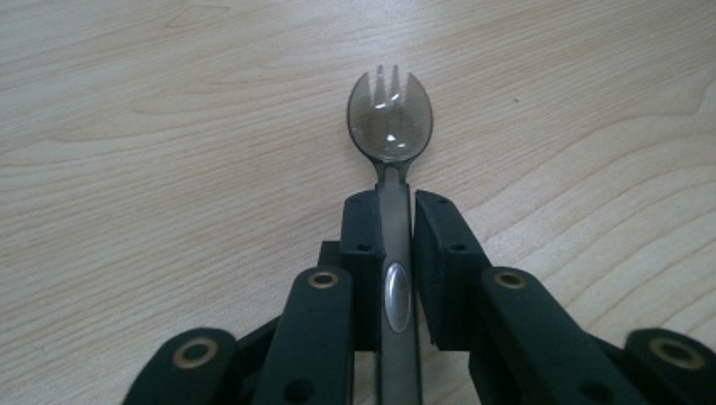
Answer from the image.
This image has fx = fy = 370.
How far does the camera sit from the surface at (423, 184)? 110 mm
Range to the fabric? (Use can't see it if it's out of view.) can't see it
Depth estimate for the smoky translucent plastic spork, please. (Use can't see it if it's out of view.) 117 mm
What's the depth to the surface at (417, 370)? 78 mm
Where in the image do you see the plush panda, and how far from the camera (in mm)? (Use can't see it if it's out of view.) can't see it
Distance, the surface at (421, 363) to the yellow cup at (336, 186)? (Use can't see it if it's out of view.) can't see it
